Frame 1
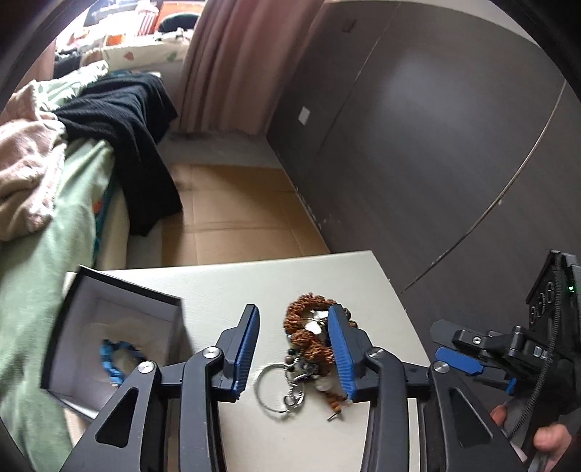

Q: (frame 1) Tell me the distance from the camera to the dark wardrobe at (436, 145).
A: Depth: 0.507 m.
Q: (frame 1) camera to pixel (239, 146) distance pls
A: Depth: 1.331 m.
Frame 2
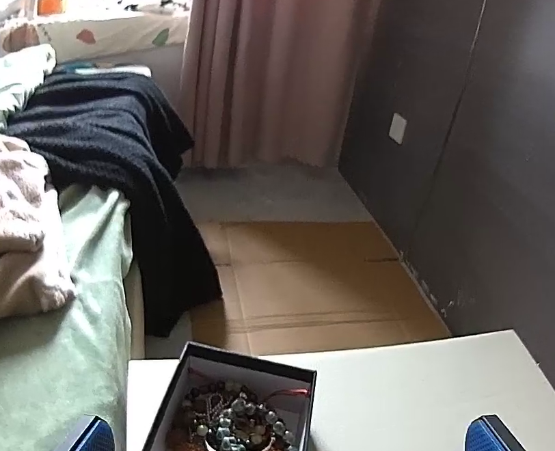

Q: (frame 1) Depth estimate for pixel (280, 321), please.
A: I'd say 0.232 m.
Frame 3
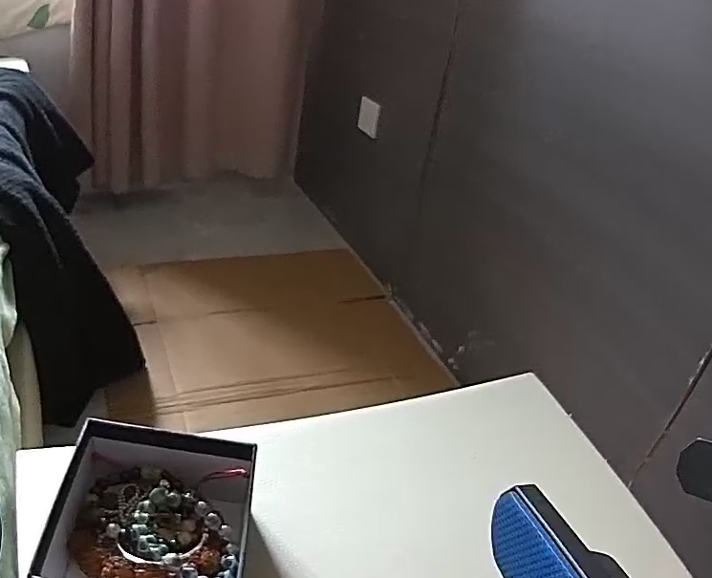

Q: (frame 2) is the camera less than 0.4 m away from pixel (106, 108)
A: no
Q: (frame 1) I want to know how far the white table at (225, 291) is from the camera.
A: Close to 0.231 m.
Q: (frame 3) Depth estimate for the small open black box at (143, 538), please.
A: 0.272 m or so.
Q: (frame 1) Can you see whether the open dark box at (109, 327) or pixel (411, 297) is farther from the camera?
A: Pixel (411, 297) is further away.
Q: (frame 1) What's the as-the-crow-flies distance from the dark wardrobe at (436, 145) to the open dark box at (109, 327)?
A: approx 0.791 m
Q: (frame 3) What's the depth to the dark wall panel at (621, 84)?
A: Somewhere near 0.773 m.
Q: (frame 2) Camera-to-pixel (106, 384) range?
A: The depth is 0.337 m.
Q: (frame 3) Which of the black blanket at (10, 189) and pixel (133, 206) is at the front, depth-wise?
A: The black blanket at (10, 189) sits closer.
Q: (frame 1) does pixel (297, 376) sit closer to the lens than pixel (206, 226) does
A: yes
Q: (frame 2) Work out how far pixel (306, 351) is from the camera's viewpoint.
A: Approximately 0.969 m.
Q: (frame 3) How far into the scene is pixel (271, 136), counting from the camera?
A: It's 1.697 m away.
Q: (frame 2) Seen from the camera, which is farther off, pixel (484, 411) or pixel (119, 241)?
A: Probably pixel (119, 241).
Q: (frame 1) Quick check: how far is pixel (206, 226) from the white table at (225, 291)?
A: Roughly 0.683 m.
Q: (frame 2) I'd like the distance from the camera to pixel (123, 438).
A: Pixel (123, 438) sits about 0.310 m away.
